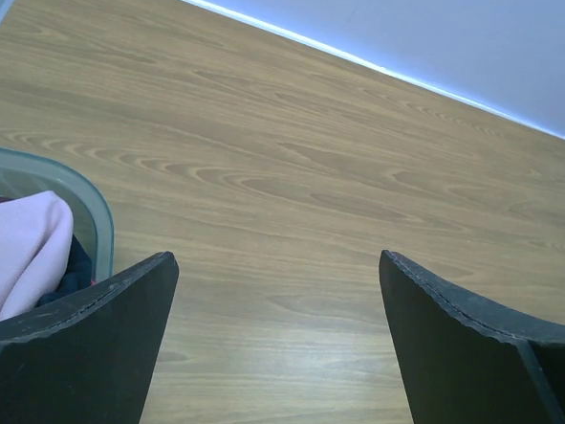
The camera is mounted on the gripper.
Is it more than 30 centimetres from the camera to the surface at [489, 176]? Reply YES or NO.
YES
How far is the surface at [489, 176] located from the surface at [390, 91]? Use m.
0.237 metres
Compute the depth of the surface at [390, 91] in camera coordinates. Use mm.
673 millimetres
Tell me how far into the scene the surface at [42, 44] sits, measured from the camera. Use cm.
46.5 centimetres
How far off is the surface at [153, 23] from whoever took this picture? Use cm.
54.7 centimetres
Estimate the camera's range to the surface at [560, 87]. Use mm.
743 millimetres
